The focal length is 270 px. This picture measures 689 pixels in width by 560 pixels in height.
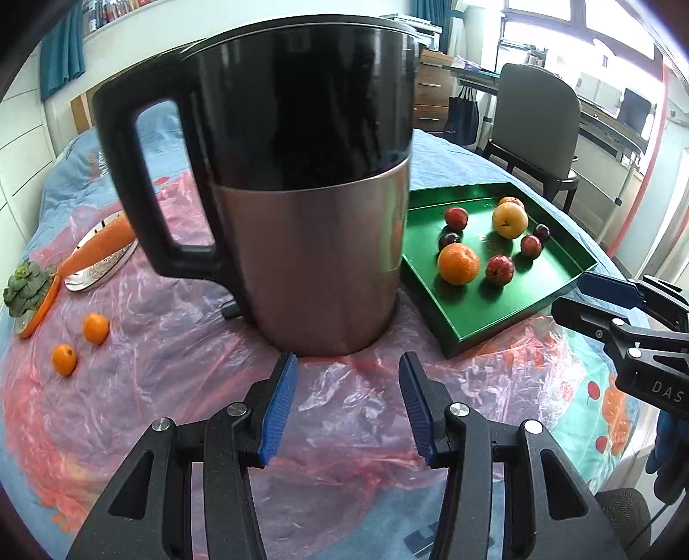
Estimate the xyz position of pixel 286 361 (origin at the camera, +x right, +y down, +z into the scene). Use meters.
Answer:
(-0.026, 0.031, 0.111)

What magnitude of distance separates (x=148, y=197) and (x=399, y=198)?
157 millimetres

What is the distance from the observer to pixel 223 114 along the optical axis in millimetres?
87

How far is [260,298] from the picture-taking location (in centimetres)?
18.3

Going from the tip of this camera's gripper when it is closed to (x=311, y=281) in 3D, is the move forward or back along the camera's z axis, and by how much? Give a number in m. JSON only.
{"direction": "forward", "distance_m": 0.025}

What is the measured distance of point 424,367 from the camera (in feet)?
0.640

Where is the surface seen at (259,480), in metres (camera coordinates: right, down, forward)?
(-0.062, 0.136, 0.147)

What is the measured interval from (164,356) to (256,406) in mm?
194

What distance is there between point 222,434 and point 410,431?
14.3 centimetres

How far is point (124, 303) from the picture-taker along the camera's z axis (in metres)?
0.239

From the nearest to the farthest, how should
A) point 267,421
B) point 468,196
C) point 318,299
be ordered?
1. point 267,421
2. point 318,299
3. point 468,196

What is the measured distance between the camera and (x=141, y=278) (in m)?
0.262

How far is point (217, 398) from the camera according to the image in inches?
7.32

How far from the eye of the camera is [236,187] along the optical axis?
0.114 metres

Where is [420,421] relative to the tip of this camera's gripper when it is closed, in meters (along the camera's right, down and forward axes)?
(0.025, 0.009, -0.052)

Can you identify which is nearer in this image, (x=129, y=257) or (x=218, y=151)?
(x=218, y=151)

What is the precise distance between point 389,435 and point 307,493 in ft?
0.236

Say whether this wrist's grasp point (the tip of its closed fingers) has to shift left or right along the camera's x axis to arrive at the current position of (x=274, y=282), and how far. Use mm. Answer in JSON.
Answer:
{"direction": "left", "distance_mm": 44}

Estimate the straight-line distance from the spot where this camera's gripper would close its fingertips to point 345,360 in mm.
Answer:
92

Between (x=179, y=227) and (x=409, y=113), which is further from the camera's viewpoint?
(x=179, y=227)

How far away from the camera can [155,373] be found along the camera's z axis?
0.195 metres

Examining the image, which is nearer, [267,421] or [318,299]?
[267,421]

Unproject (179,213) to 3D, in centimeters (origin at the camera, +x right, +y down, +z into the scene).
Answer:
(-26.8, -12.4, 35.4)

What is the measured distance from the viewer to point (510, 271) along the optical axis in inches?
9.70

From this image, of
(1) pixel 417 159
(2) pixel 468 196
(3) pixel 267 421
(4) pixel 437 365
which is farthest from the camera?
(1) pixel 417 159

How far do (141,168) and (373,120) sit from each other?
134 millimetres

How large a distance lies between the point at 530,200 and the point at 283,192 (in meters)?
0.433
